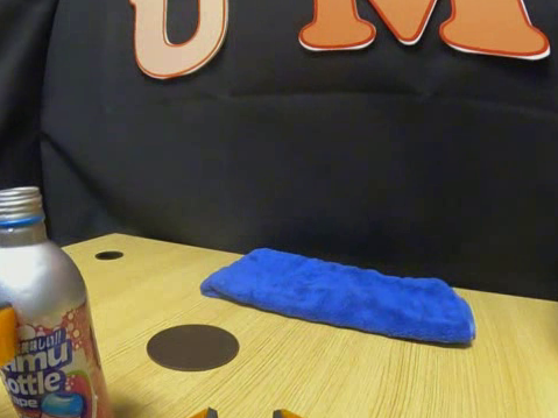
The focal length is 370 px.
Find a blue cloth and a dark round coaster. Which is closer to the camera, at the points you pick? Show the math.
Blue cloth: pixel (297, 287), depth ≈ 50.9 cm
Dark round coaster: pixel (193, 347), depth ≈ 37.8 cm
Comparison: 37.8 < 50.9
Answer: dark round coaster
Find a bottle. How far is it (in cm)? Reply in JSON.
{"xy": [28, 275], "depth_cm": 15.8}
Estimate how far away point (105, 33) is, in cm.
74.1
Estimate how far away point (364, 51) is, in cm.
43.9
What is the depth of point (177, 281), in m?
0.58
